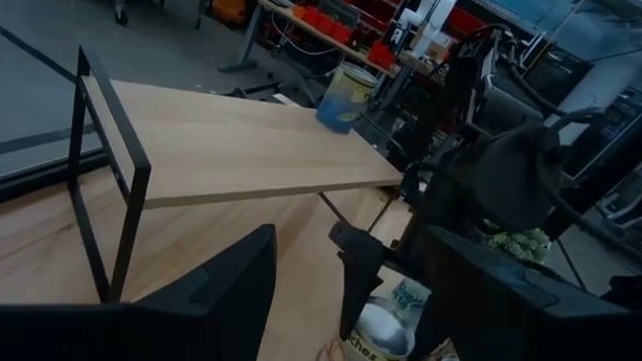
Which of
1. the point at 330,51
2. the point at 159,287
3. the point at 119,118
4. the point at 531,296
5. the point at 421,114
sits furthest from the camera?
the point at 330,51

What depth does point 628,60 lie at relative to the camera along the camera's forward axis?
4.017m

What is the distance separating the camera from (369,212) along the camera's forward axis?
70.2cm

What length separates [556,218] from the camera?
2.365 feet

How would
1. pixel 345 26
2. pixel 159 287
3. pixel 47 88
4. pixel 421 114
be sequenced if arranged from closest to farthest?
pixel 159 287
pixel 421 114
pixel 47 88
pixel 345 26

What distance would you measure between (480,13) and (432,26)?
2008mm

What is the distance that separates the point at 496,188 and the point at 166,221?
1.284 ft

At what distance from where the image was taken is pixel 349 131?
57.0 cm

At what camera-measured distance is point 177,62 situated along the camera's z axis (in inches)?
116.98

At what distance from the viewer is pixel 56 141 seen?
171.8 cm

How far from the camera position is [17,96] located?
183.3 centimetres

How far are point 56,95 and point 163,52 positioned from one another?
3.932 ft

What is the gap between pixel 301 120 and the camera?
1.736ft

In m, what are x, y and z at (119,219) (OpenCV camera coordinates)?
(-0.248, 0.048, 0.415)

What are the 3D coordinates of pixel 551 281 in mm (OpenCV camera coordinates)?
(47, 21, 68)

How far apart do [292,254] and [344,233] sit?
22.7 centimetres

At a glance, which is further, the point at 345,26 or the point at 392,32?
the point at 345,26

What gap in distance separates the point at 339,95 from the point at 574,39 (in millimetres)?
4901

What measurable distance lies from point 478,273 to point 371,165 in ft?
1.454

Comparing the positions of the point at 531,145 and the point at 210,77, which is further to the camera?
the point at 210,77

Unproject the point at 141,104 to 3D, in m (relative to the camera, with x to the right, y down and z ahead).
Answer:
(-0.194, -0.083, 0.366)

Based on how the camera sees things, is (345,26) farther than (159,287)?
Yes

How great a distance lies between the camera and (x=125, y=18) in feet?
10.183
